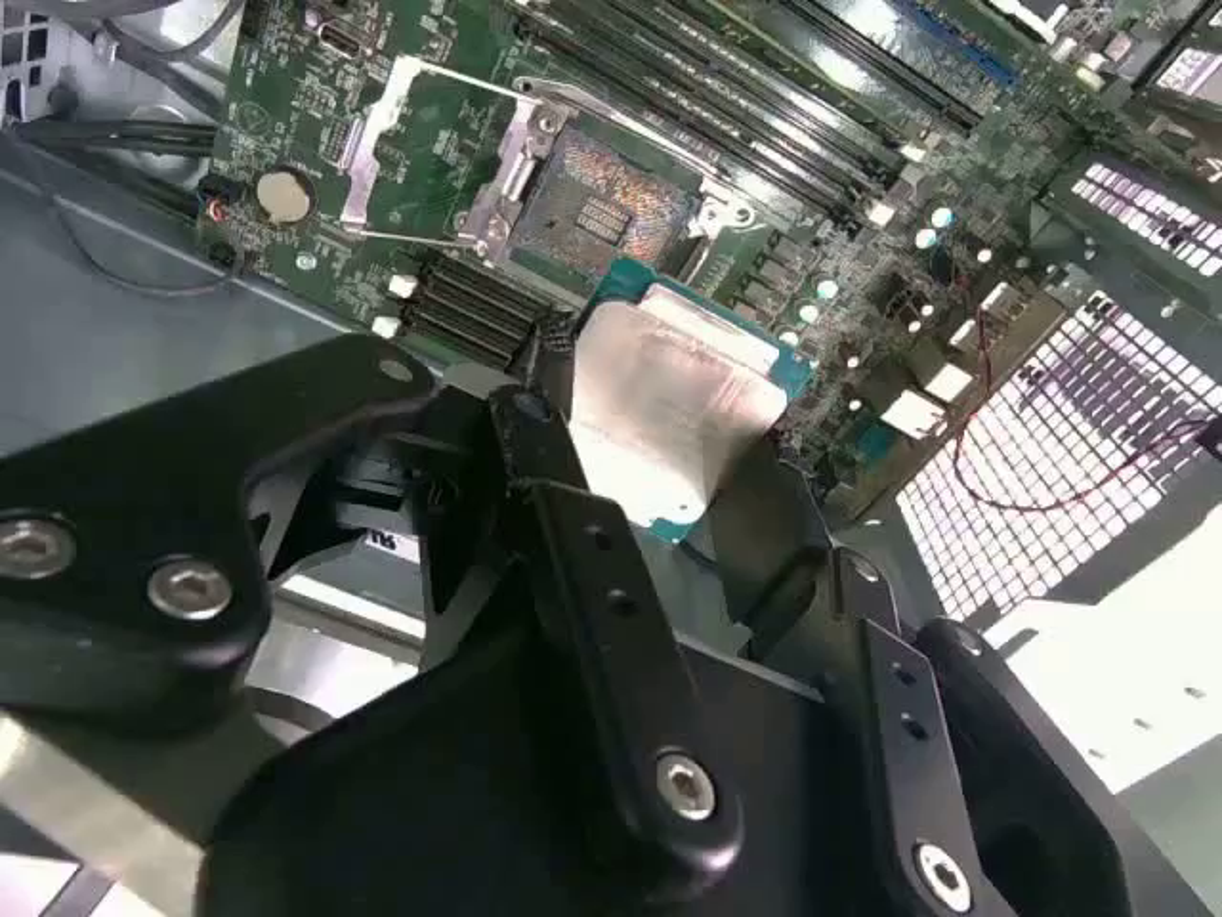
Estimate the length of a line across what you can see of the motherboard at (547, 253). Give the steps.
True size ≈ 32.8 cm
Edge pixels: (210, 253), (1032, 253)
Apparent size = 1032 − 210 = 822 px
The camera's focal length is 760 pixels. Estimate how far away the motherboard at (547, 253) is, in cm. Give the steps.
Distance = focal length × true size / apparent size = 760 × 32.8 / 822 = 30.3 cm
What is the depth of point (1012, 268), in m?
0.300
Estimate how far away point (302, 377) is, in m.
0.092
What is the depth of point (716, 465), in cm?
15.5
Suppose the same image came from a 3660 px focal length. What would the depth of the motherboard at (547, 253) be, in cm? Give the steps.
Distance = focal length × true size / apparent size = 3660 × 32.8 / 822 = 146.0 cm
